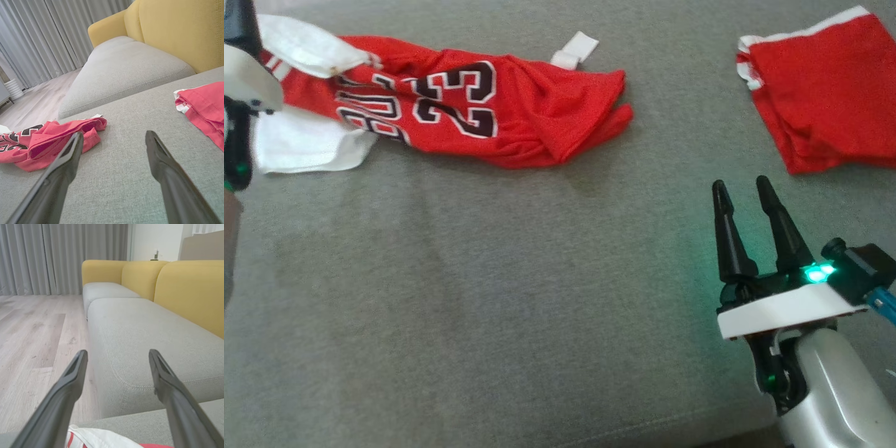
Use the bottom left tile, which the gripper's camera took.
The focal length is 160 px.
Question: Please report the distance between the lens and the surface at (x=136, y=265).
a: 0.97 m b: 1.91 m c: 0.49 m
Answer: b

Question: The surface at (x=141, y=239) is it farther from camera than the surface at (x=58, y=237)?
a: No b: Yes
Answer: a

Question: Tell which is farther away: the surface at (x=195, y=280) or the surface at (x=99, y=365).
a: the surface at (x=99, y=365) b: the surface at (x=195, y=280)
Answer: b

